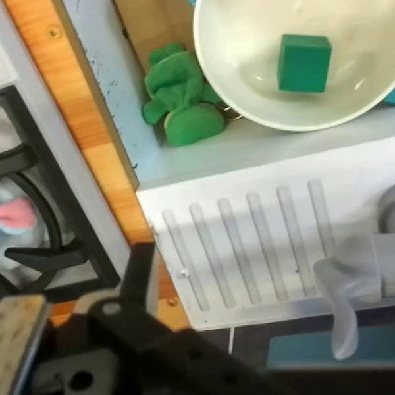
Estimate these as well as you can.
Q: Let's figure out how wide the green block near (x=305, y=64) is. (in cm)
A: 3.1 cm
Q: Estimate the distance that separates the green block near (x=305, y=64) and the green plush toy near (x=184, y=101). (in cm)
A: 8.4 cm
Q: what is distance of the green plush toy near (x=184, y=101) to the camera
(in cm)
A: 33.3 cm
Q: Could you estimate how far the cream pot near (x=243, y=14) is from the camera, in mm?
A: 310 mm
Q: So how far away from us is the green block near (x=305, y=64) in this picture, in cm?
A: 30.4 cm
